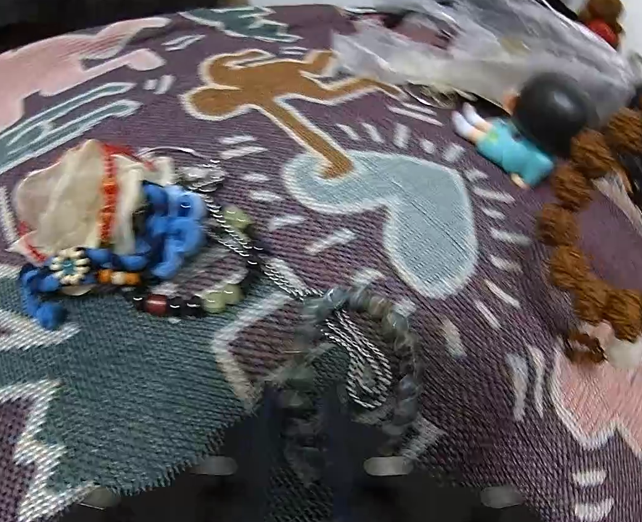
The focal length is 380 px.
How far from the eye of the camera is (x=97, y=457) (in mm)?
99

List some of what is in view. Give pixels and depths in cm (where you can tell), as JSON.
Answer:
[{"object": "patterned purple cloth", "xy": [146, 396], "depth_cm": 11.6}, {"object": "grey bead bracelet", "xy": [386, 322]}, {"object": "crumpled clear plastic bag", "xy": [467, 44]}, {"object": "small black-haired figurine", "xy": [535, 124], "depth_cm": 21.0}]

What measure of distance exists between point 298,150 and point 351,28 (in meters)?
0.29

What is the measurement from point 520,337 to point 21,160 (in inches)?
11.88

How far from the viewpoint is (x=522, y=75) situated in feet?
0.79

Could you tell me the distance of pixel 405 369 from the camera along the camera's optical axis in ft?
0.46

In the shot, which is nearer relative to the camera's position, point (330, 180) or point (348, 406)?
point (348, 406)

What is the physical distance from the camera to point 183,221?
0.456ft

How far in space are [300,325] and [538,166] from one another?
203 millimetres

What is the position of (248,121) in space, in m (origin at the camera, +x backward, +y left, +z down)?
(-0.231, 0.046, -0.090)

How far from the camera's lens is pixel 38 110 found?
8.64 inches

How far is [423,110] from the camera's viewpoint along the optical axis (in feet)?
0.94

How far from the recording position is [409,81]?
0.27m

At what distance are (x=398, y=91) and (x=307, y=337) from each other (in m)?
0.25

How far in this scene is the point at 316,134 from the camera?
0.23 metres

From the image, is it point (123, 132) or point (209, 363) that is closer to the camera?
point (209, 363)

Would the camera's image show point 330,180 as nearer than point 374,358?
No

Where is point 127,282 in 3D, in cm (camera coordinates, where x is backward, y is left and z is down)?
(-13.1, 7.3, 0.7)
